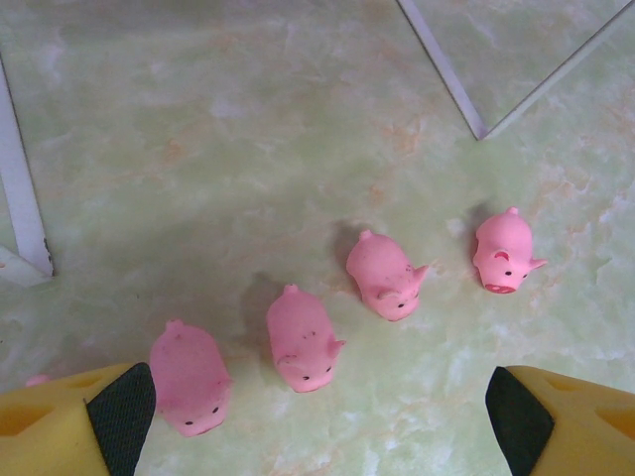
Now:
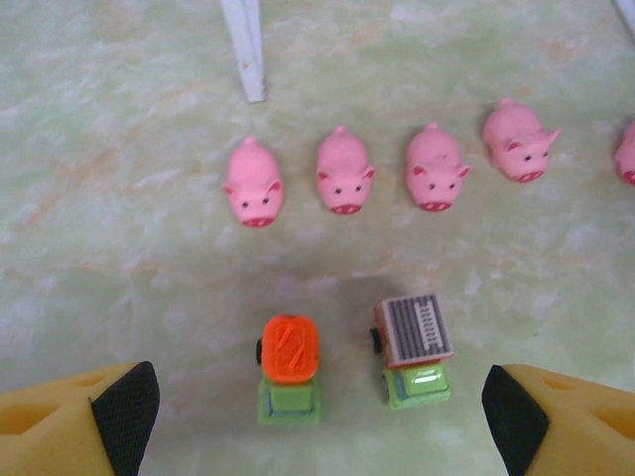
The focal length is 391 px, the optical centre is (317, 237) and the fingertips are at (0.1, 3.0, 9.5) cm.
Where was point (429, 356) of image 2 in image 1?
out of view
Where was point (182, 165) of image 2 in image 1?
out of view
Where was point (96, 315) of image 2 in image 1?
out of view
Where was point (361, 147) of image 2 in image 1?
[208, 342]
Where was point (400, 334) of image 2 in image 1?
out of view
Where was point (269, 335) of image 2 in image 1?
out of view
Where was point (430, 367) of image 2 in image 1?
out of view
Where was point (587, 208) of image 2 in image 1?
[460, 329]
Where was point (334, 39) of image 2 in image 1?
[140, 156]
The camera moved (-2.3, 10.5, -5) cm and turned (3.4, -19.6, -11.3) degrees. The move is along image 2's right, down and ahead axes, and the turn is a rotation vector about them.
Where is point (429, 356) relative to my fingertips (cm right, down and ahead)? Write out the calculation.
In image 1: out of view, so can't triangulate
Estimated depth ~ 16.7 cm
Right of the camera = (x - centre x) * depth / focal length = (429 - 317) * 16.7 / 391 = 4.8 cm
Down from the camera = (y - centre y) * depth / focal length = (356 - 237) * 16.7 / 391 = 5.1 cm
Offset = (right, down, depth) - fingertips = (4.8, 5.1, 16.7) - (0.1, 3.0, 9.5) = (4.7, 2.1, 7.2) cm
Between the fingers? no
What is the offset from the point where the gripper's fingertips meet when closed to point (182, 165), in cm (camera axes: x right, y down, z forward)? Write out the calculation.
In image 1: out of view, so can't triangulate
Estimated depth ~ 24.8 cm
Right of the camera = (x - centre x) * depth / focal length = (182 - 317) * 24.8 / 391 = -8.6 cm
Down from the camera = (y - centre y) * depth / focal length = (165 - 237) * 24.8 / 391 = -4.6 cm
Offset = (right, down, depth) - fingertips = (-8.6, -4.6, 24.8) - (0.1, 3.0, 9.5) = (-8.7, -7.6, 15.3) cm
Between the fingers? no
